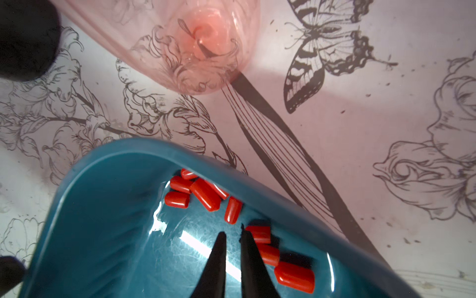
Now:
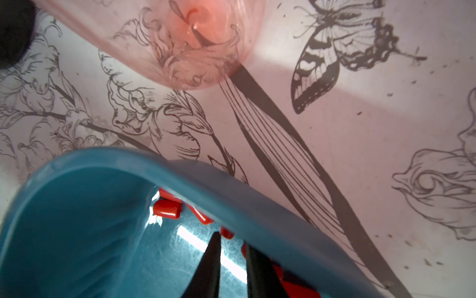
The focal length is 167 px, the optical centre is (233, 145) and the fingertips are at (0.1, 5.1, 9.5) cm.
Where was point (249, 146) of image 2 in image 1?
[248, 142]
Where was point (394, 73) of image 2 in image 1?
[371, 77]
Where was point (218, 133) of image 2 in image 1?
[221, 132]
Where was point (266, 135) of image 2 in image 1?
[263, 133]
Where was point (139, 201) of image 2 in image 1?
[153, 192]
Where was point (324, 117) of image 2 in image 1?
[313, 116]
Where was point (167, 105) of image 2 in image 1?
[177, 109]
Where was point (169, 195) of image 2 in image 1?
[179, 186]
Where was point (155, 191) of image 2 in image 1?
[166, 184]
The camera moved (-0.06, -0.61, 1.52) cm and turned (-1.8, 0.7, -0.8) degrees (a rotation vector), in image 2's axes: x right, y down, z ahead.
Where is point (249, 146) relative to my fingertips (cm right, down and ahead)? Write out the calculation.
Same point in image 1: (248, 142)
Lens distortion: small
Without the rotation = (248, 142) rotated by (1.8, -0.7, 0.8) degrees = (246, 137)
Parallax in y = 137 − 146 = -9 px, too small to triangulate
Depth by eye ≈ 10.7 cm
Right of the camera = (x − centre x) × depth ÷ focal length = (249 − 233) × 10.7 ÷ 167 = 1.0 cm
Down from the camera = (y − centre y) × depth ÷ focal length = (146 − 145) × 10.7 ÷ 167 = 0.1 cm
From the fingertips = (right, down, depth) − fingertips = (1.0, 0.1, 10.7) − (0.1, 5.1, 9.5) = (0.9, -5.0, 1.2) cm
Would the fingertips close on that exact spot? no
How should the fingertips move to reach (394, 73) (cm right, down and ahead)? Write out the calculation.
Same point in image 1: (371, 77)
Lens distortion: small
Without the rotation = (371, 77) rotated by (1.8, -0.7, 0.8) degrees = (370, 73)
Parallax in x = 370 − 394 = -24 px
Pixels from centre = 370 − 233 = 137 px
Depth = (focal length × move right − pixels from centre × move ahead) ÷ parallax = (167 × (-0.06) − 137 × 1.52) ÷ (-24) = (-10.02 − 208.24) ÷ (-24) = -218.26 ÷ (-24) = 9.1 cm
Right of the camera ≈ 8.8 cm
Down from the camera ≈ -3.6 cm
From the fingertips = (right, down, depth) − fingertips = (8.8, -3.6, 9.1) − (0.1, 5.1, 9.5) = (8.7, -8.7, -0.4) cm
Would the fingertips close on that exact spot? no
